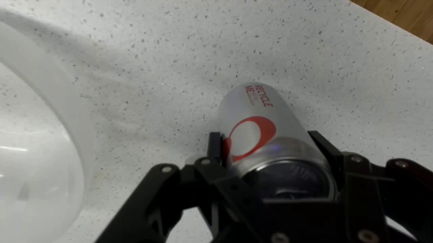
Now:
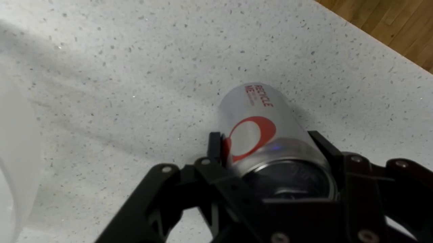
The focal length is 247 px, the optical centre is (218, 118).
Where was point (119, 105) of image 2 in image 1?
[150, 92]
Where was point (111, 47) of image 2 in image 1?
[142, 40]
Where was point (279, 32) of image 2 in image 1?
[289, 16]
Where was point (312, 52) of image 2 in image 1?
[320, 32]
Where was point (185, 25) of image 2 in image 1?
[205, 16]
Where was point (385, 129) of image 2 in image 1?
[390, 99]
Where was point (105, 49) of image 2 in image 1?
[136, 42]
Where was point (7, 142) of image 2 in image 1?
[75, 124]
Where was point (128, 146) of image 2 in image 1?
[158, 129]
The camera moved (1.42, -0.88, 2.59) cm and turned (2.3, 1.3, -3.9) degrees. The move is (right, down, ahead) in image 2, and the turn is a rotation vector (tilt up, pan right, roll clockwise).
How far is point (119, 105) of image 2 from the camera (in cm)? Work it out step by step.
Same point in image 1: (150, 92)
Lens distortion: small
Without the rotation = (150, 92) rotated by (-2.3, -1.3, 3.9) degrees = (146, 97)
Parallax in x = 146 - 119 = 27 px
Pixels from centre = 146 - 218 = -72 px
Depth = (focal length * move right - pixels from centre * move ahead) / parallax = (247 * 1.42 - (-72) * 2.59) / 27 = (350.74 - (-186.48)) / 27 = 537.22 / 27 = 19.9 cm
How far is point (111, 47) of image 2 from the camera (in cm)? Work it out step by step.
Same point in image 1: (142, 40)
Lens distortion: small
Without the rotation = (142, 40) rotated by (-2.3, -1.3, 3.9) degrees = (142, 45)
Parallax in x = 142 - 111 = 31 px
Pixels from centre = 142 - 218 = -76 px
Depth = (focal length * move right - pixels from centre * move ahead) / parallax = (247 * 1.42 - (-76) * 2.59) / 31 = (350.74 - (-196.84)) / 31 = 547.58 / 31 = 17.7 cm
